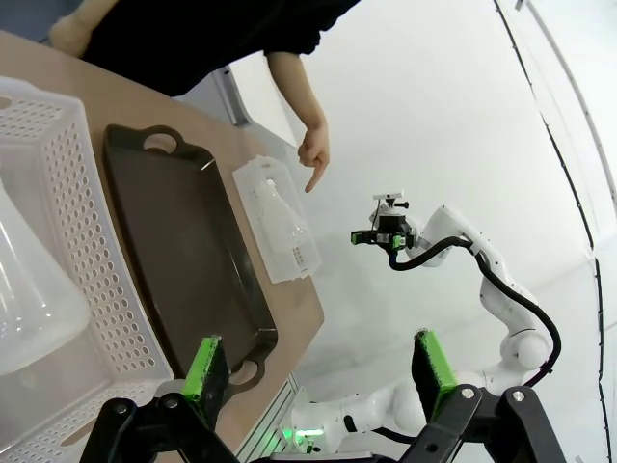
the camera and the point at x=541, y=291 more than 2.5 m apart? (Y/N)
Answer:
N
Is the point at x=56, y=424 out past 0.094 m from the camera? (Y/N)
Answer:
Y
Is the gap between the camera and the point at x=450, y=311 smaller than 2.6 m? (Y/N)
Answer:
Y
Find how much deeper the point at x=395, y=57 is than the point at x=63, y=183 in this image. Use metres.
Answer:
1.17 m
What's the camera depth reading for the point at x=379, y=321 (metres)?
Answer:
1.69 m
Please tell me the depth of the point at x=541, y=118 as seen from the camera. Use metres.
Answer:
1.34 m
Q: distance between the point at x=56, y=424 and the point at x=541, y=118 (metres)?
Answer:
1.89 m
